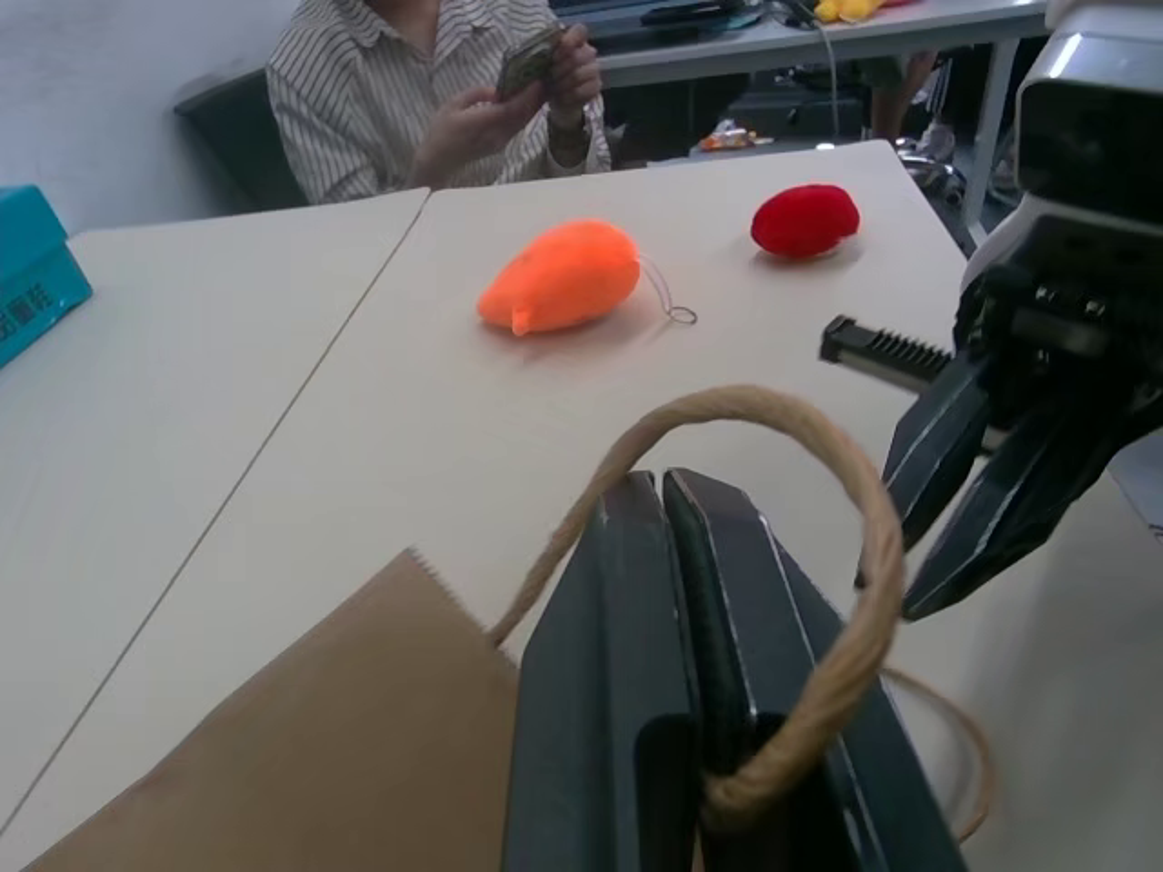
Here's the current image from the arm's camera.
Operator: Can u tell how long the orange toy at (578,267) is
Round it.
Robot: 0.11 meters.
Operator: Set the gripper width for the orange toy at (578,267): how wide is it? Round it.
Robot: 0.06 meters.
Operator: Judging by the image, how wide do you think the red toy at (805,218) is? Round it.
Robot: 0.07 meters.
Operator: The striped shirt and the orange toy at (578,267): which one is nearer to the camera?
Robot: The orange toy.
